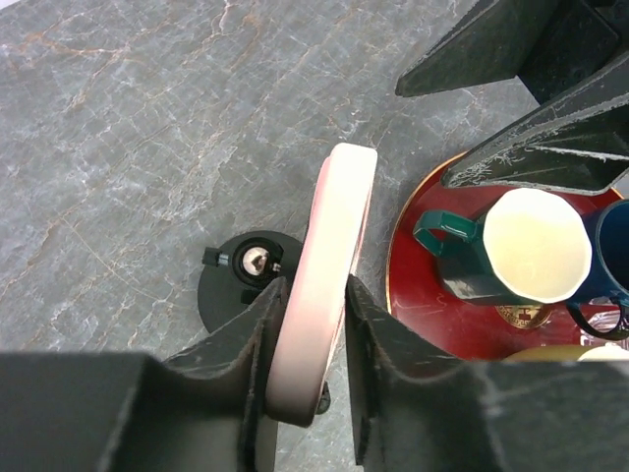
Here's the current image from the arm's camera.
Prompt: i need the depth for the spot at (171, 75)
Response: 38.1 cm

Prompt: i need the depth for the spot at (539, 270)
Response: 26.6 cm

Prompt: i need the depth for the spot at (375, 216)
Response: 38.1 cm

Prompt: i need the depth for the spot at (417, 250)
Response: 36.4 cm

